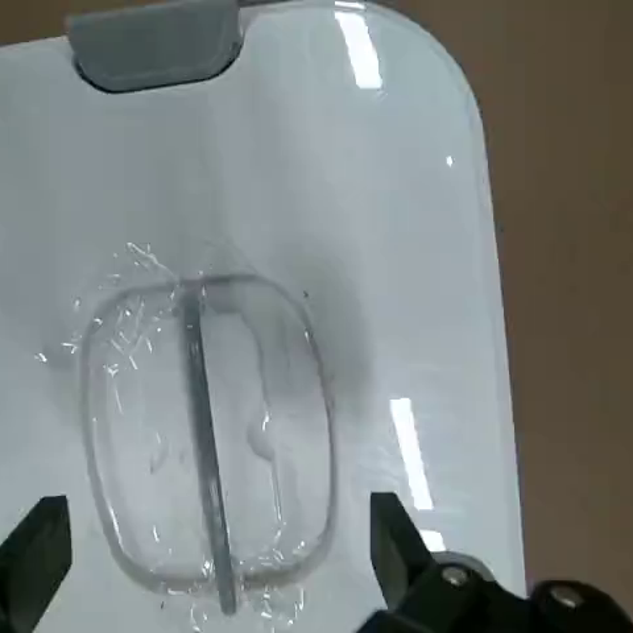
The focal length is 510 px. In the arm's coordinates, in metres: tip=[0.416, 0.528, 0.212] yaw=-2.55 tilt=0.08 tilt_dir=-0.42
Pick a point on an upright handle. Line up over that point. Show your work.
Upright handle: at (205, 449)
Spot straight below the gripper: (235, 456)
Error right in the picture ≈ -0.011 m
Error up in the picture ≈ 0.003 m
Picture right, in the arm's axes = (cos(yaw), sin(yaw)) = (cos(-2.55), sin(-2.55)) = (-0.830, -0.558)
Picture up, in the arm's axes = (-sin(yaw), cos(yaw)) = (0.558, -0.830)
Move = error right * picture right + error up * picture up = -0.011 * (-0.830, -0.558) + 0.003 * (0.558, -0.830) = (0.011, 0.004) m
New position = tip + move = (0.416, 0.528) + (0.011, 0.004) = (0.427, 0.532) m
Length of the move = sqrt(0.011^2 + 0.004^2) = 0.012 m
Lined up before moving (within 0.02 m)? 0.012 < 0.02, so yes
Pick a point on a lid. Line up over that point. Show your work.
Lid: at (0, 330)
Spot straight below the gripper: (235, 456)
Error right in the picture ≈ -0.090 m
Error up in the picture ≈ 0.049 m
Picture right, in the arm's axes = (cos(yaw), sin(yaw)) = (cos(-2.55), sin(-2.55)) = (-0.830, -0.558)
Picture up, in the arm's axes = (-sin(yaw), cos(yaw)) = (0.558, -0.830)
Move = error right * picture right + error up * picture up = -0.090 * (-0.830, -0.558) + 0.049 * (0.558, -0.830) = (0.102, 0.010) m
New position = tip + move = (0.416, 0.528) + (0.102, 0.010) = (0.518, 0.538) m
Length of the move = sqrt(0.102^2 + 0.010^2) = 0.102 m
Lined up before moving (within 0.02 m)? 0.102 >= 0.02, so no
